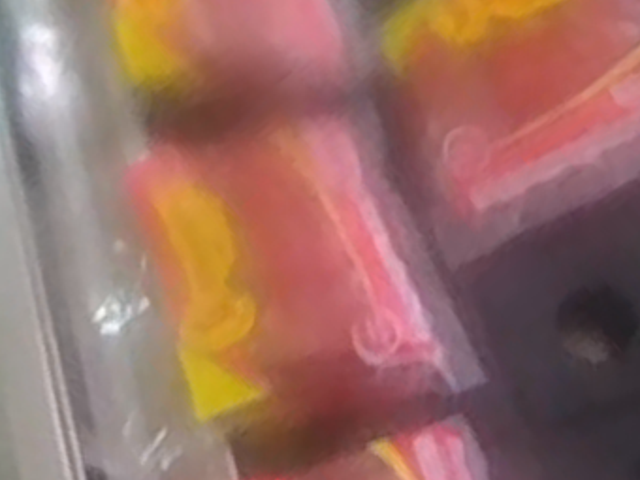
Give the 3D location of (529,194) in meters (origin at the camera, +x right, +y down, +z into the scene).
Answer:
(0.096, -0.021, 0.598)

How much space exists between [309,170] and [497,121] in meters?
0.090

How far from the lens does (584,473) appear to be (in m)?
0.558

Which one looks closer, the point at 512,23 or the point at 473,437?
the point at 473,437

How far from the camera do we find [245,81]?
1.989 ft

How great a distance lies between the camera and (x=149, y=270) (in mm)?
589

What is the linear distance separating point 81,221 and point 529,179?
0.666ft

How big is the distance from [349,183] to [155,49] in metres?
0.107

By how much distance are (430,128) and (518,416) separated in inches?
5.44

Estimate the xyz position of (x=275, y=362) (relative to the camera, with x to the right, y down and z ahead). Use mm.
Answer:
(-18, 50, 546)

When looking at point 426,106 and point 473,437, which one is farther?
point 426,106

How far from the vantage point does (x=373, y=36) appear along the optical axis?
61.9 centimetres

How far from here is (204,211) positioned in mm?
573

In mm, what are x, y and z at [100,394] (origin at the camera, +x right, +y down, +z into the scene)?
(-91, 65, 567)

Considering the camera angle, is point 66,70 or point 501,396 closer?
point 501,396

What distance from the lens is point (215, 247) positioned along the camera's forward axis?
56.6 centimetres

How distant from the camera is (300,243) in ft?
1.858

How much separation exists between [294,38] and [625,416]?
231 millimetres

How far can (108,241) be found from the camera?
60.6 centimetres

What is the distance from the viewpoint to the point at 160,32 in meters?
0.613

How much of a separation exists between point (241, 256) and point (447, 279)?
0.305 ft
